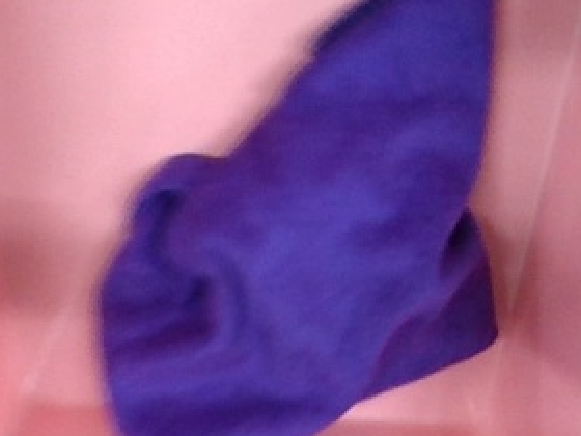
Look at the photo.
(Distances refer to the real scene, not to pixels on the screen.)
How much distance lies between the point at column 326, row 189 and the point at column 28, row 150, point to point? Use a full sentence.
The direct distance between the point at column 326, row 189 and the point at column 28, row 150 works out to 11.9cm.

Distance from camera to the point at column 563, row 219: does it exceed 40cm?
no

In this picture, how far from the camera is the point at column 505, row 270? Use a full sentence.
The point at column 505, row 270 has a depth from the camera of 34.0cm.

